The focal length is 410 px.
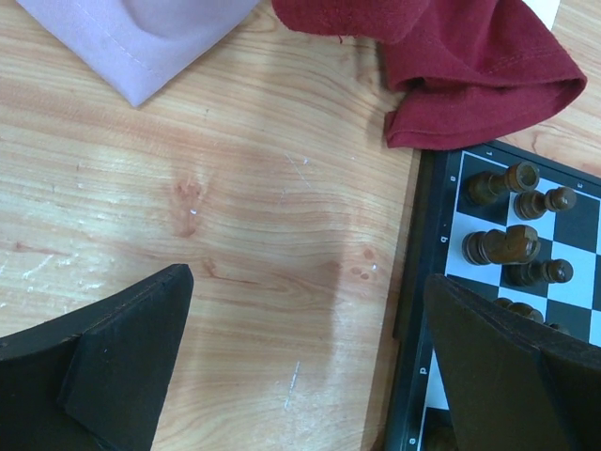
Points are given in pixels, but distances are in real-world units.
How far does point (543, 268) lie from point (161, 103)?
0.19 meters

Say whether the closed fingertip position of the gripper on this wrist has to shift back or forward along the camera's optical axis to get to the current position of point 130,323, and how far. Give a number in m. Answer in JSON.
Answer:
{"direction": "back", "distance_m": 0.049}

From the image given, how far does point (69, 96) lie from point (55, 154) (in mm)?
26

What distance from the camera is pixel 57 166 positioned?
0.17 metres

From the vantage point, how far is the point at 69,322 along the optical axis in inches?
3.54

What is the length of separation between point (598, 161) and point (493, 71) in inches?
4.81

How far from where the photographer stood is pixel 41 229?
0.17 m

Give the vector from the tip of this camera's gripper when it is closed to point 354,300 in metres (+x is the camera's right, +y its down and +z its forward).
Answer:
(0.024, 0.017, 0.050)

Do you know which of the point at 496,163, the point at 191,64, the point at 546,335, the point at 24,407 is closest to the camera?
the point at 24,407

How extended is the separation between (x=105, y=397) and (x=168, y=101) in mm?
137

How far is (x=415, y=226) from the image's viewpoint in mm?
206

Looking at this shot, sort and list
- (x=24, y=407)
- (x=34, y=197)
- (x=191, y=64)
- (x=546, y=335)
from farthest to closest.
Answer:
(x=191, y=64), (x=34, y=197), (x=546, y=335), (x=24, y=407)

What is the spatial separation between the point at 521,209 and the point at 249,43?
0.16 metres

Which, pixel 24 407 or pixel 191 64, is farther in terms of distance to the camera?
pixel 191 64

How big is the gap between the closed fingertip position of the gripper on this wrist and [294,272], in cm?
4.4

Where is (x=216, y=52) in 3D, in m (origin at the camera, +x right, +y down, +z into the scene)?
(-0.040, -0.083, 0.194)

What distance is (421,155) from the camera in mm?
216

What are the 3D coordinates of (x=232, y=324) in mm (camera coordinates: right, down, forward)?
(-31, 45, 183)

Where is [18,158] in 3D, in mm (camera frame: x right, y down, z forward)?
(-116, -28, 168)

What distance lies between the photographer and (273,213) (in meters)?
0.19

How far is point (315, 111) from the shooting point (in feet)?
0.67

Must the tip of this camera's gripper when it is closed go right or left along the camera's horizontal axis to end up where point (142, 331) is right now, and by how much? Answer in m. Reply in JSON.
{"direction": "left", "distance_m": 0.044}

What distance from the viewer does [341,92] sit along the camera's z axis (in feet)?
0.69

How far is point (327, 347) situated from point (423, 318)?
0.05 metres

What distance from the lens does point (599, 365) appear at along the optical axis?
0.214ft

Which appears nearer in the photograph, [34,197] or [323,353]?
[34,197]

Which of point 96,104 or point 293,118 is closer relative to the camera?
point 96,104
